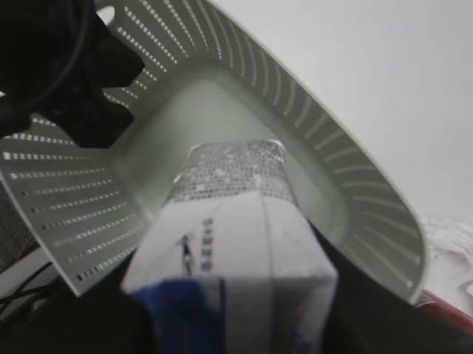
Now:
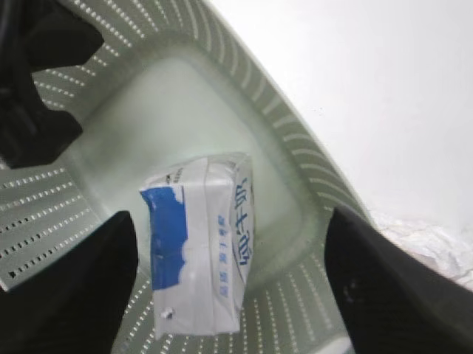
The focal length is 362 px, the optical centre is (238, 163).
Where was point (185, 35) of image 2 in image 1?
[210, 58]
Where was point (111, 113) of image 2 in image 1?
[151, 130]
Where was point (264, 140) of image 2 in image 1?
[288, 141]
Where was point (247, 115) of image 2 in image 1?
[271, 120]
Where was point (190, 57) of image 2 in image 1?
[216, 75]
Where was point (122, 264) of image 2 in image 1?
on the gripper
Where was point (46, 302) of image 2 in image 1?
on the gripper
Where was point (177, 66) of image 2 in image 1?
[205, 84]
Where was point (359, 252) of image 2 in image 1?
on the gripper
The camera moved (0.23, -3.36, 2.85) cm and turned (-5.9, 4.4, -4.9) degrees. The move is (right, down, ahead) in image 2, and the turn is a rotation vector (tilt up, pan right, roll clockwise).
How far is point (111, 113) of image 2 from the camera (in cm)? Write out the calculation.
Match in image 1: (151, 130)
Lens distortion: small
Without the rotation = (151, 130) rotated by (5.9, -4.4, 4.9) degrees = (124, 82)
Disparity in y = 82 - 113 = -31 px
Pixels from centre = 82 - 163 = -81 px
Depth = (focal length * move down - pixels from centre * move ahead) / disparity = (362 * (-3.36) - (-81) * 2.85) / (-31) = (-1216.32 - (-230.85)) / (-31) = -985.47 / (-31) = 31.8 cm
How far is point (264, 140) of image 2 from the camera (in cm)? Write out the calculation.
Match in image 1: (288, 141)
Lens distortion: small
Without the rotation = (288, 141) rotated by (5.9, -4.4, 4.9) degrees = (264, 107)
Disparity in y = 107 - 140 = -33 px
Pixels from centre = 107 - 163 = -56 px
Depth = (focal length * move down - pixels from centre * move ahead) / disparity = (362 * (-3.36) - (-56) * 2.85) / (-33) = (-1216.32 - (-159.6)) / (-33) = -1056.72 / (-33) = 32.0 cm
